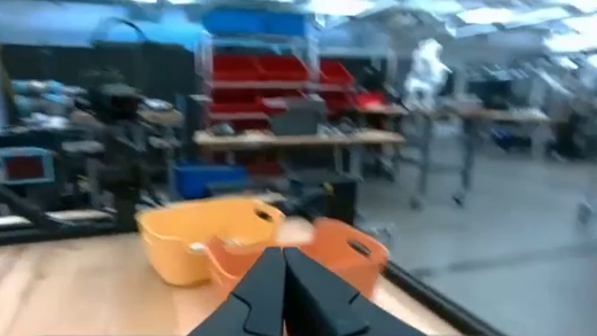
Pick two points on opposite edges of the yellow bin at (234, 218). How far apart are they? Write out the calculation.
Physical size ≈ 22.0 cm
Edges: (146, 253), (281, 220)
Size in the image = √((281 − 146)² + (253 − 220)²) = 139 px
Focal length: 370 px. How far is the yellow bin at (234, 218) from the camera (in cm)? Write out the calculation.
Distance = focal length × physical size ÷ size in the image = 370 × 22.0 ÷ 139 = 58.6 cm
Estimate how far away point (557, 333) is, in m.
1.780
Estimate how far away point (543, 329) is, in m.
1.810
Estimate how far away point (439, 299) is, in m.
0.444
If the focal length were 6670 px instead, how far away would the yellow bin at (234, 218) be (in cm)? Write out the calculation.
Distance = focal length × physical size ÷ size in the image = 6670 × 22.0 ÷ 139 = 1055.7 cm
